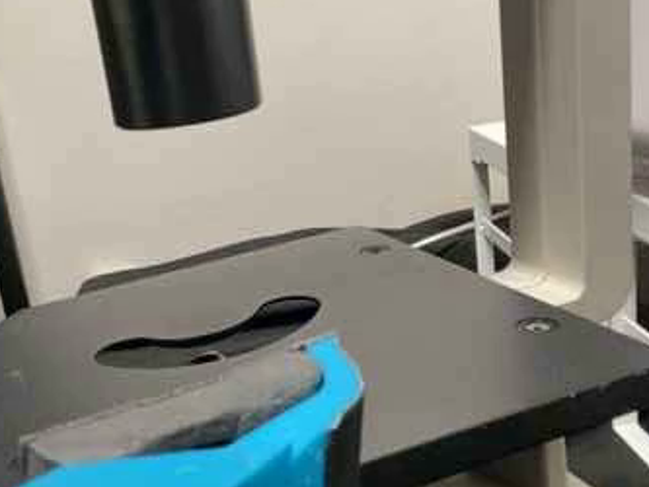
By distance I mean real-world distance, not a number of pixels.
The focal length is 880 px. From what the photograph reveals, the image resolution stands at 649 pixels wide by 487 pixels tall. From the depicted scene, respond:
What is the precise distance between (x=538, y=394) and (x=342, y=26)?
73.7 centimetres

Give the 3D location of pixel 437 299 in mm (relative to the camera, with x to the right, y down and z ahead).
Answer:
(37, 19, 300)

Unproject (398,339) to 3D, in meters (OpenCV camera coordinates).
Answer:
(0.022, 0.029, 0.270)

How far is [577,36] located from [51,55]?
64.6cm

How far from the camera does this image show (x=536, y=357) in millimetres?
252

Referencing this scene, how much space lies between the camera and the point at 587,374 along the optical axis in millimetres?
240

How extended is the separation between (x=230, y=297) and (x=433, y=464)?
0.422ft

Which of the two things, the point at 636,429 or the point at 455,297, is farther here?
the point at 636,429

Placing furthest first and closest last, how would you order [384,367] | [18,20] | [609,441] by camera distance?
[18,20]
[609,441]
[384,367]

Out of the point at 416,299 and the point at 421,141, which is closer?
the point at 416,299

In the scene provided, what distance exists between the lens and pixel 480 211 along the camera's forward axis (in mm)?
801

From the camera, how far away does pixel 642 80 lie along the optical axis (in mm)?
448

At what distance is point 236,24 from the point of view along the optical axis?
0.776 ft

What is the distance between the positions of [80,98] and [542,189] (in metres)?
0.626

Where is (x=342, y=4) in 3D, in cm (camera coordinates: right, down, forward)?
(1.7, -24.5, 91.3)

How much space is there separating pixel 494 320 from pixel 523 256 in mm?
72

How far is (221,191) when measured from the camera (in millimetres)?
933

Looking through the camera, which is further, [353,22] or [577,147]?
[353,22]

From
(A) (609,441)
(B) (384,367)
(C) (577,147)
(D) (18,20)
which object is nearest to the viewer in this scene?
(B) (384,367)

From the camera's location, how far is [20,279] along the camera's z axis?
852mm

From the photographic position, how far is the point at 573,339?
260 millimetres

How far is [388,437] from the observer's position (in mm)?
216

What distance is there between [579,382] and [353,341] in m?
0.067
